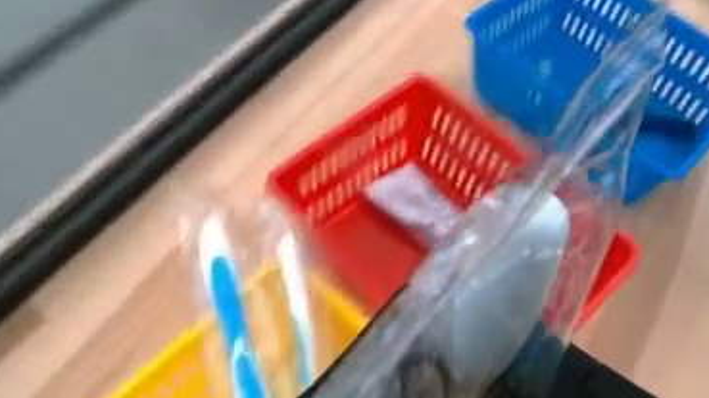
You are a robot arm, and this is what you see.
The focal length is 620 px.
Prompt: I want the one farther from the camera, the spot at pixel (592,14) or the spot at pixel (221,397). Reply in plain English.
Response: My answer is the spot at pixel (592,14).

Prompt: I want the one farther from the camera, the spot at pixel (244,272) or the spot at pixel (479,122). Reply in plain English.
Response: My answer is the spot at pixel (479,122).

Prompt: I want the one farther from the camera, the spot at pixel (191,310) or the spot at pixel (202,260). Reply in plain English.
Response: My answer is the spot at pixel (191,310).

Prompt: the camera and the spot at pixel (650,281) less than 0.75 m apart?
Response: Yes.

